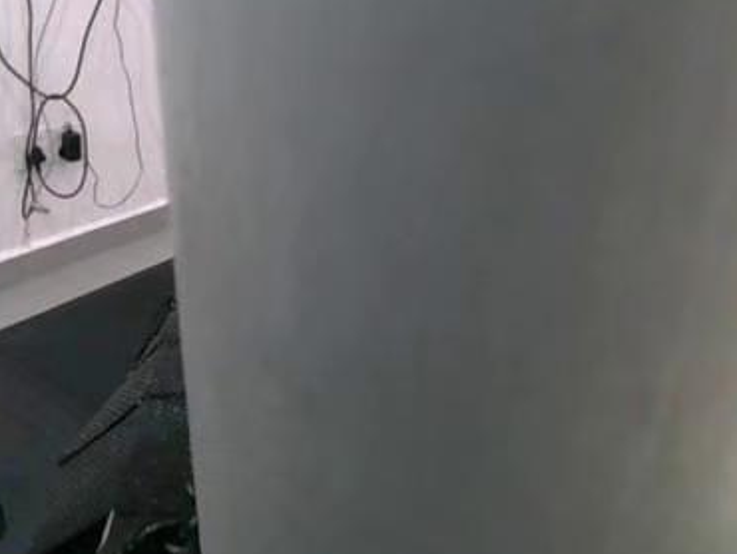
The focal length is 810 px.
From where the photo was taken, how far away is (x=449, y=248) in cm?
5.1

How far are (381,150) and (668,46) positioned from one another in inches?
0.71

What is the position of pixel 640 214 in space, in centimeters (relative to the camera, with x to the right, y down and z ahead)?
(1.7, -0.4, 5.1)

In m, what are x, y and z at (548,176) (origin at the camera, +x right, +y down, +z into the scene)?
(0.011, -0.006, 0.049)

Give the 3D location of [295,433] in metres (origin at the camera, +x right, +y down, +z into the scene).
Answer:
(-0.005, 0.011, 0.058)

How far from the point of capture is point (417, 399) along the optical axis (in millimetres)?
55

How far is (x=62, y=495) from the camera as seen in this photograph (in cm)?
6.8

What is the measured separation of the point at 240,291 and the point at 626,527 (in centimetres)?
3.1

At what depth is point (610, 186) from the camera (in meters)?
0.050

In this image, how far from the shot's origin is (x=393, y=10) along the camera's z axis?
4.7cm

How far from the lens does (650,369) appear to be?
5.4cm

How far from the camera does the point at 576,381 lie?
54 millimetres

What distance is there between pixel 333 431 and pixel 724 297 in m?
0.027

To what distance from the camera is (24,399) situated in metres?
0.340

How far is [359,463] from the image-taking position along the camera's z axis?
0.188ft
